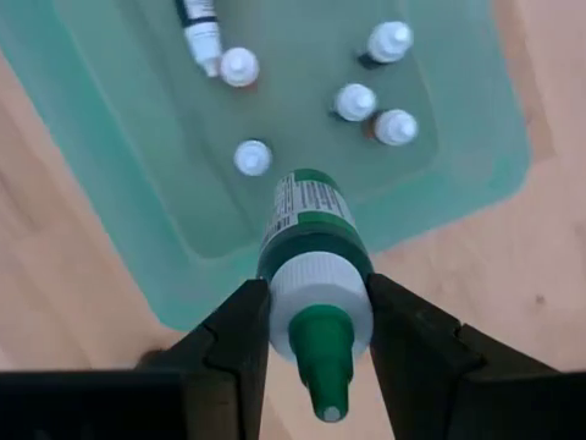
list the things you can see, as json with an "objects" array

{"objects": ["bottle with a green pointed cap", "small white-capped bottles", "dark tube with a white cap", "translucent teal bin", "light wood surface", "black gripper fingers"]}

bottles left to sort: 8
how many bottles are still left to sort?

8 bottles

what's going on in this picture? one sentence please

a black gripper holds a bottle with a green pointed tip above a translucent teal bin with several small white-capped bottles in it, on a light wood surface.

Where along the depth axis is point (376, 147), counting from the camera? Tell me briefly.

Estimated at 23.4 centimeters.

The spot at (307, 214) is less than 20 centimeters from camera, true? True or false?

true

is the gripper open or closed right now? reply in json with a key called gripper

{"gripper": "closed around an object"}

